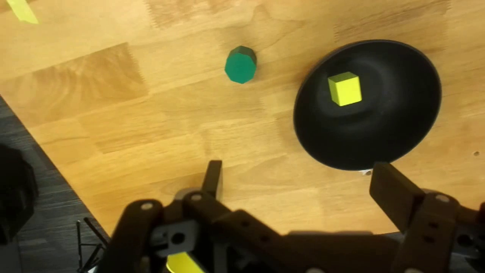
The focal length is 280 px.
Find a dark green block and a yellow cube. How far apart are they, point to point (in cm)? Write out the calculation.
Dark green block: at (240, 67), depth ≈ 34.8 cm
Yellow cube: at (345, 94), depth ≈ 36.5 cm
Difference across the image ≈ 14.2 cm
Depth difference = 36.5 − 34.8 = 1.7 cm
Total distance = √(difference across the image² + depth difference²) = √(14.2² + 1.7²) = 14.3 cm
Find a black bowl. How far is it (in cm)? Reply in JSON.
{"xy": [401, 114], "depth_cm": 38.1}
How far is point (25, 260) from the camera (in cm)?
205.7
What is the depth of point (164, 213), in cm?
11.2
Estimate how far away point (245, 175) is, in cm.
48.4
